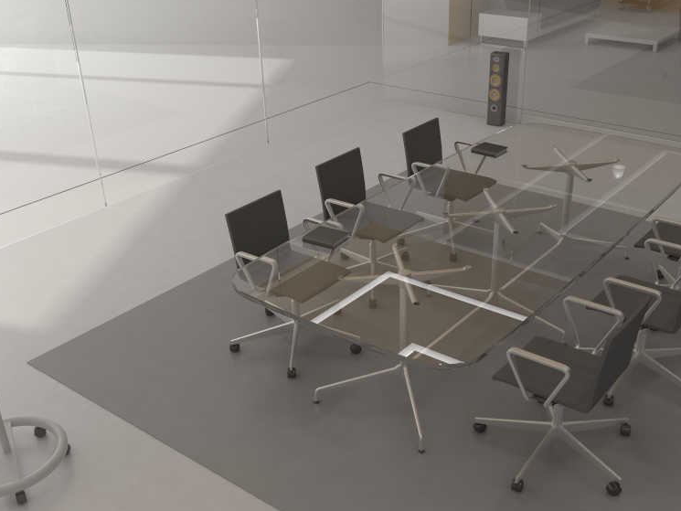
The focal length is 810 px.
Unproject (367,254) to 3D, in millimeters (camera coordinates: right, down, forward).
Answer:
(131, -4, 3988)

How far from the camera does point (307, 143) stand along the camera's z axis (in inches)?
308

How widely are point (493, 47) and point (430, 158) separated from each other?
283cm

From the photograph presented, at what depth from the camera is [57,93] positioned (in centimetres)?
598

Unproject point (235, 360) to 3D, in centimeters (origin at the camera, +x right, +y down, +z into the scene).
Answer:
(-58, 58, 448)

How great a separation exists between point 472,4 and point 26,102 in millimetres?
4338

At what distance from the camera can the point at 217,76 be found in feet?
23.4

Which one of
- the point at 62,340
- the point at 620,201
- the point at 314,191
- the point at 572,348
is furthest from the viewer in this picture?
the point at 314,191

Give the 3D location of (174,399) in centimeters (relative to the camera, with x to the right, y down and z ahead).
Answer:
(-86, 74, 418)

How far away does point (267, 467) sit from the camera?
3.68 meters

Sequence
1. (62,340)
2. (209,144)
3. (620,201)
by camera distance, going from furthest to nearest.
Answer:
(209,144), (62,340), (620,201)

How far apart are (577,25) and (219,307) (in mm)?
4437

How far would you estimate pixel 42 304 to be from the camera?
5.15 m

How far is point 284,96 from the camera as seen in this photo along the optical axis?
25.8 feet

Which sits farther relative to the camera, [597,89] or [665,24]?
[597,89]

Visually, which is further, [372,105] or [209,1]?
[372,105]

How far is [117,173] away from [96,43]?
1015mm

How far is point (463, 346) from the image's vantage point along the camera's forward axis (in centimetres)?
321

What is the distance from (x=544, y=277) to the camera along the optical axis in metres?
3.71

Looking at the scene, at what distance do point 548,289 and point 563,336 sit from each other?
0.97 m

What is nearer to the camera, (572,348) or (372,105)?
(572,348)

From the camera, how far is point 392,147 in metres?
7.63

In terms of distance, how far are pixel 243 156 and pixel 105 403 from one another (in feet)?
12.4
